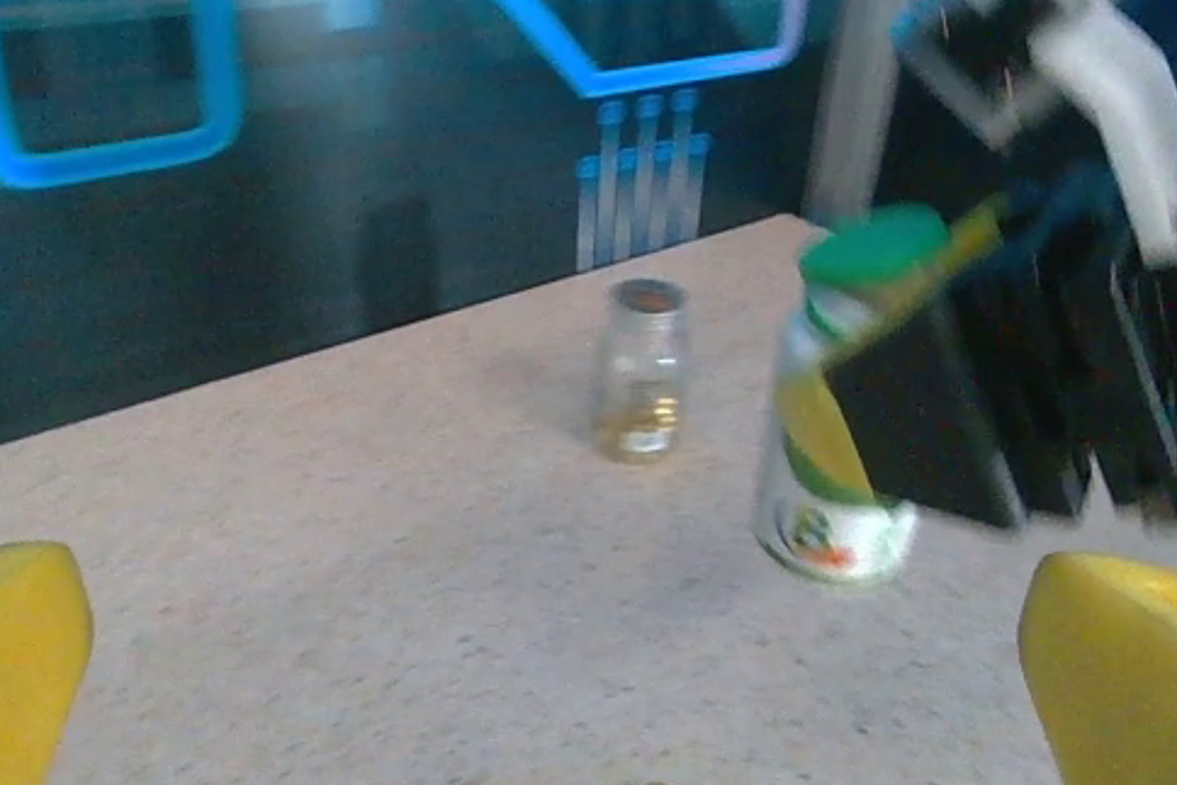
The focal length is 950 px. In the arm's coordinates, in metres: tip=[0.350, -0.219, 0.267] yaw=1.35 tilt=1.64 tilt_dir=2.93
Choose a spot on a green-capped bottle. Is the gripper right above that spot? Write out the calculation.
Green-capped bottle: pixel (830, 460)
Where the gripper would land: below the image
Offset right in the image ≈ 0.080 m
Offset up in the image ≈ 0.145 m
Image right, in the arm's axes = (cos(yaw), sin(yaw)) = (cos(1.35), sin(1.35)) = (0.219, 0.976)
Image up, in the arm's axes = (-sin(yaw), cos(yaw)) = (-0.976, 0.219)
Move = offset right × image right + offset up × image up = 0.080 × (0.219, 0.976) + 0.145 × (-0.976, 0.219) = (-0.124, 0.110) m
New position = tip + move = (0.350, -0.219) + (-0.124, 0.110) = (0.226, -0.109) m
Length of the move = √((-0.124)² + 0.110²) = 0.166 m
Lined up (within 0.02 m)? 0.166 ≥ 0.02, so no
